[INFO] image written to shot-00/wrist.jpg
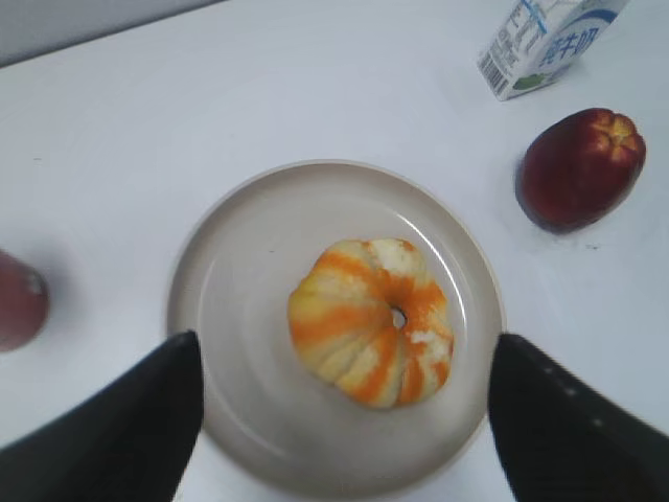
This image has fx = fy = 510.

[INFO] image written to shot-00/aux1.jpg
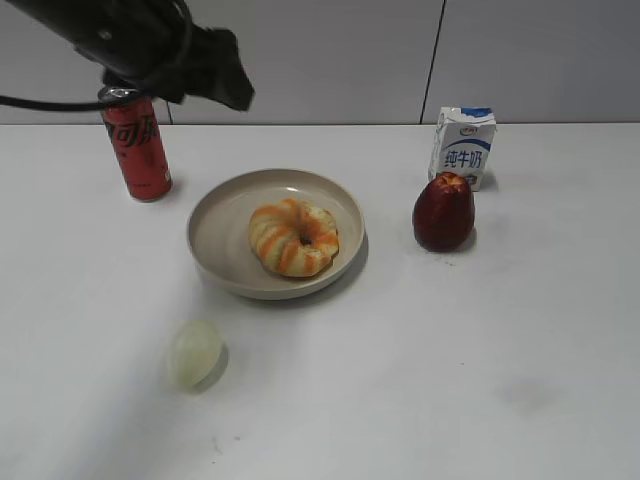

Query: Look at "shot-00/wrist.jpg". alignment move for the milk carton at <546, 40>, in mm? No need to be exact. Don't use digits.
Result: one hundred fifty millimetres right, then seventy-five millimetres up
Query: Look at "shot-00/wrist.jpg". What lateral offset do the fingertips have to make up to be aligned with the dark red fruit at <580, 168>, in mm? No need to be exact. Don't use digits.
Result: one hundred sixty-one millimetres right
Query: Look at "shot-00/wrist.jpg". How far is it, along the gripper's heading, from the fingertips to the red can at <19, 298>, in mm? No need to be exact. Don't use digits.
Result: one hundred eighty millimetres
